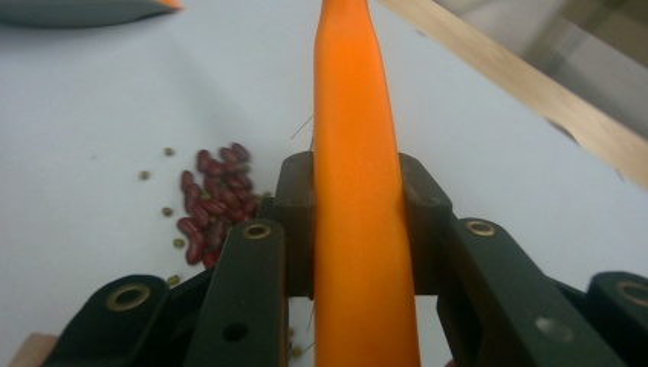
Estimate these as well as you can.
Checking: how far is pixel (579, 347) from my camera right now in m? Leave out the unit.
0.043
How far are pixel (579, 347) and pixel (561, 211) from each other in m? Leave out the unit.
0.228
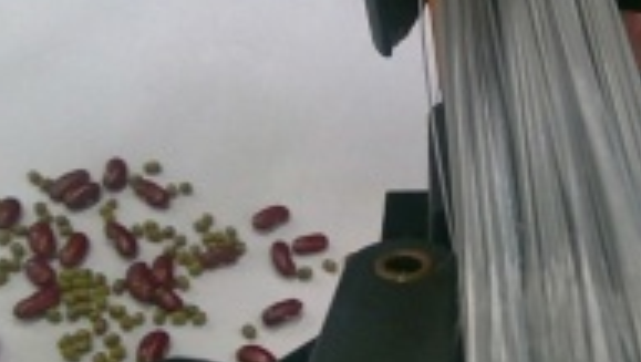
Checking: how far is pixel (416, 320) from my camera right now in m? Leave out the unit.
0.070
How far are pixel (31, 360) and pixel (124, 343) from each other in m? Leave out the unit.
0.027
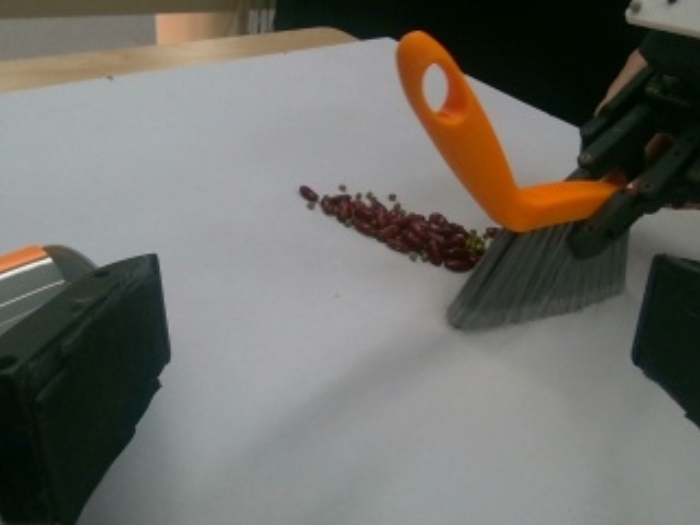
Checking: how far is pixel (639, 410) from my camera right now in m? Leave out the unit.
0.241
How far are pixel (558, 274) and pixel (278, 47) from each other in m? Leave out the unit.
0.454
